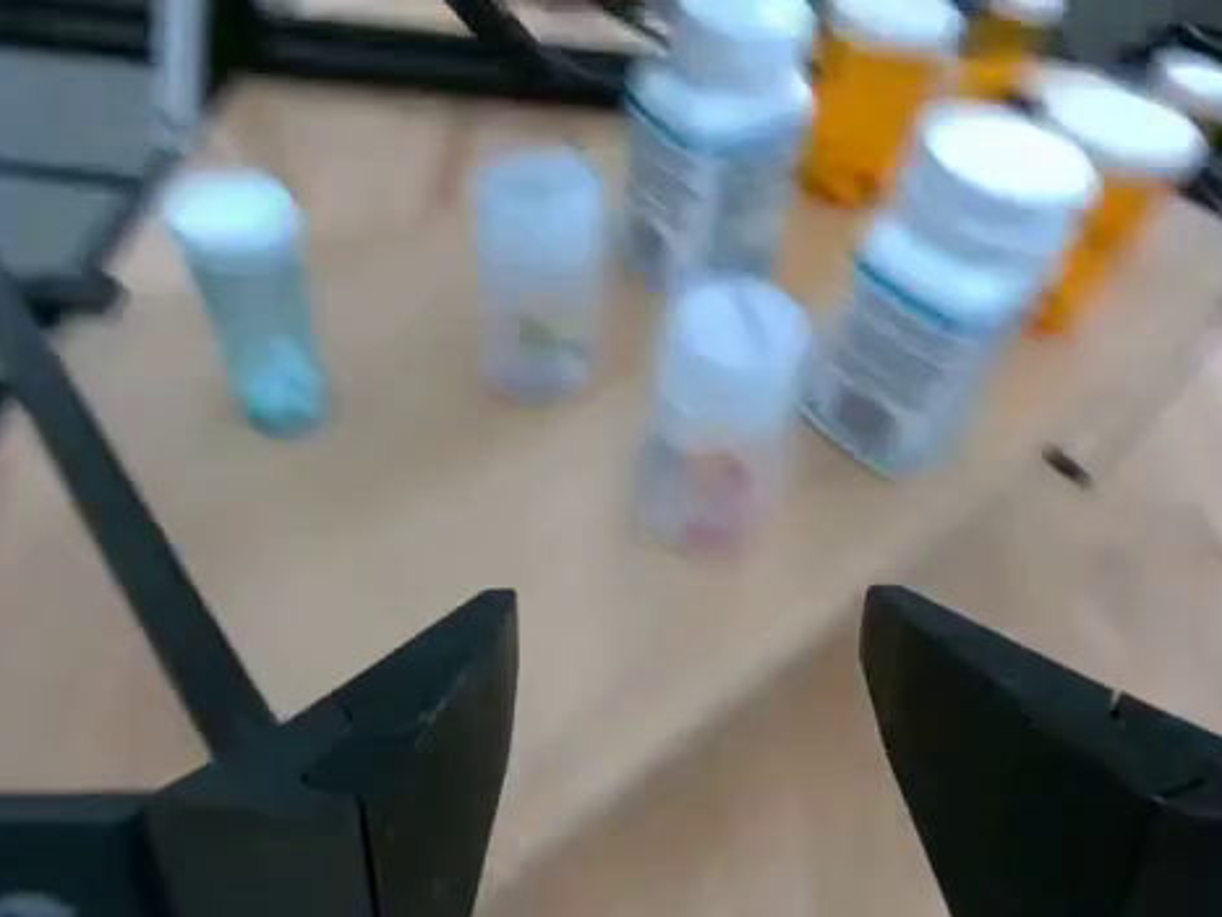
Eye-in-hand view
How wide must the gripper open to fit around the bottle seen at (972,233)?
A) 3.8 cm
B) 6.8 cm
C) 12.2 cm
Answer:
A) 3.8 cm
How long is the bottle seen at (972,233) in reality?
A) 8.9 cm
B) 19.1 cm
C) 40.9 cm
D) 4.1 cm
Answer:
A) 8.9 cm
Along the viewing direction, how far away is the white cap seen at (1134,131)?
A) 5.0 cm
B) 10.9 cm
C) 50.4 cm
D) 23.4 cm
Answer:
D) 23.4 cm
